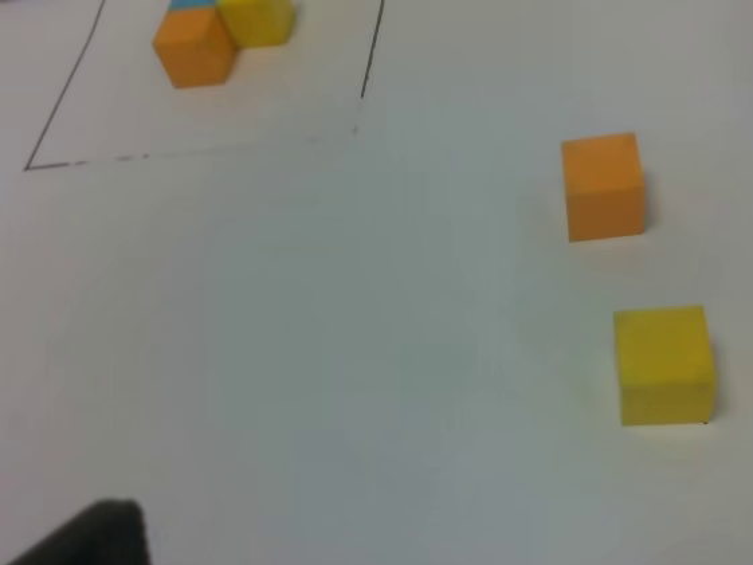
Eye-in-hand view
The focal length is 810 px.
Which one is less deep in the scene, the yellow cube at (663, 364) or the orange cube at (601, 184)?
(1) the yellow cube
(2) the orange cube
(1)
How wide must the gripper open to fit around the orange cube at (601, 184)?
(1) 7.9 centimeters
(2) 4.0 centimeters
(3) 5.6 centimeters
(2)
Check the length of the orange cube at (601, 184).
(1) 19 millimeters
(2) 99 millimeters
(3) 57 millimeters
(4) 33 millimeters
(3)
